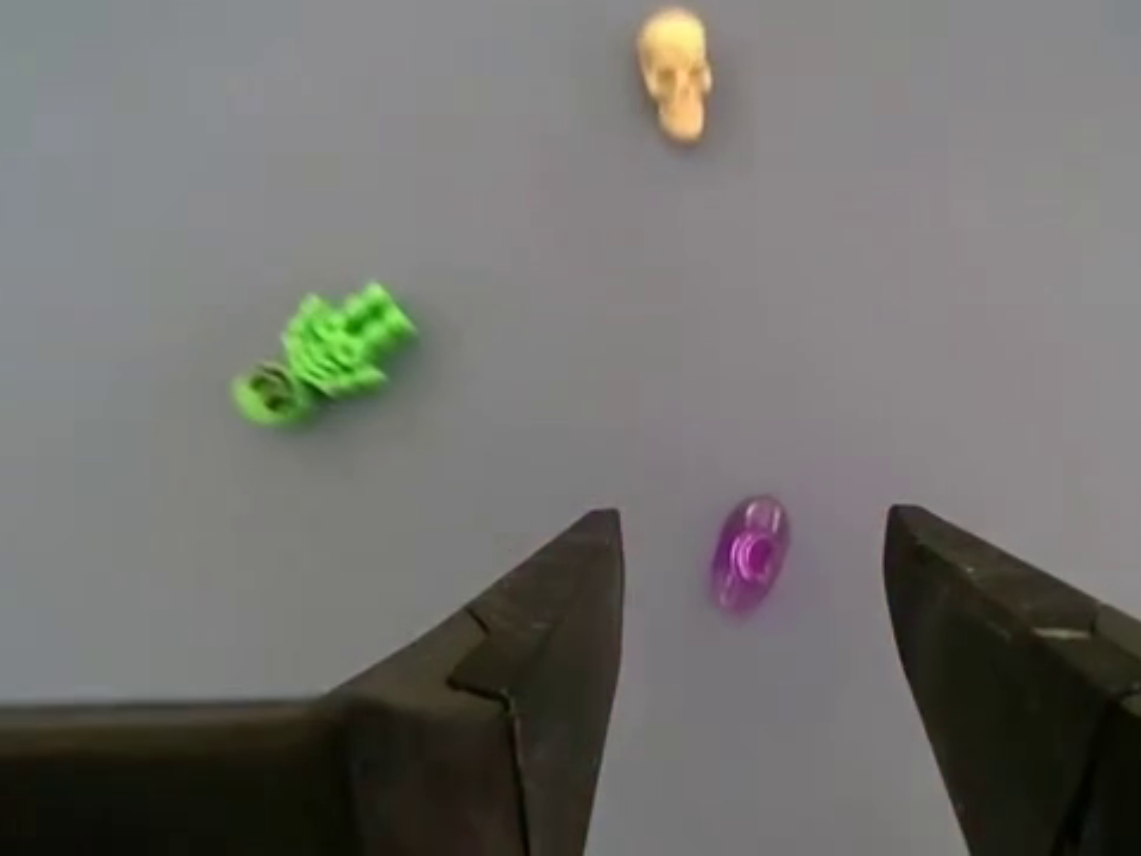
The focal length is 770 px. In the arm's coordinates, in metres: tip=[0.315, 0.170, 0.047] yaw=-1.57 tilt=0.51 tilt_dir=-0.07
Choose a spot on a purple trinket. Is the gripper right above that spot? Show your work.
Purple trinket: at (749, 552)
Going straight down, the gripper lands at: (723, 553)
Gap right in the image ≈ 0.006 m
Gap up in the image ≈ 0.000 m
Image right, in the arm's axes = (cos(yaw), sin(yaw)) = (cos(-1.57), sin(-1.57)) = (0.001, -1.000)
Image up, in the arm's axes = (-sin(yaw), cos(yaw)) = (1.000, 0.001)
Move = gap right · image right + gap up · image up = 0.006 · (0.001, -1.000) + 0.000 · (1.000, 0.001) = (0.000, -0.006) m
Goal = tip + move = (0.315, 0.170) + (0.000, -0.006) = (0.315, 0.164) m
Distance to move = √(0.000² + (-0.006)²) = 0.006 m
Lined up (within 0.02 m)? 0.006 < 0.02, so yes
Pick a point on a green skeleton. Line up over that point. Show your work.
Green skeleton: at (317, 350)
Going straight down, the gripper lands at: (723, 553)
Gap right in the image ≈ -0.079 m
Gap up in the image ≈ 0.039 m
Image right, in the arm's axes = (cos(yaw), sin(yaw)) = (cos(-1.57), sin(-1.57)) = (0.001, -1.000)
Image up, in the arm's axes = (-sin(yaw), cos(yaw)) = (1.000, 0.001)
Move = gap right · image right + gap up · image up = -0.079 · (0.001, -1.000) + 0.039 · (1.000, 0.001) = (0.039, 0.079) m
Goal = tip + move = (0.315, 0.170) + (0.039, 0.079) = (0.354, 0.249) m
Distance to move = √(0.039² + 0.079²) = 0.088 m
Already lined up (within 0.02 m)? 0.088 ≥ 0.02, so no
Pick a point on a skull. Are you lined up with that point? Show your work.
Skull: at (676, 70)
Going straight down, the gripper lands at: (723, 553)
Gap right in the image ≈ -0.010 m
Gap up in the image ≈ 0.100 m
Image right, in the arm's axes = (cos(yaw), sin(yaw)) = (cos(-1.57), sin(-1.57)) = (0.001, -1.000)
Image up, in the arm's axes = (-sin(yaw), cos(yaw)) = (1.000, 0.001)
Move = gap right · image right + gap up · image up = -0.010 · (0.001, -1.000) + 0.100 · (1.000, 0.001) = (0.100, 0.010) m
Goal = tip + move = (0.315, 0.170) + (0.100, 0.010) = (0.415, 0.180) m
Distance to move = √(0.100² + 0.010²) = 0.100 m
Lined up (within 0.02 m)? 0.100 ≥ 0.02, so no
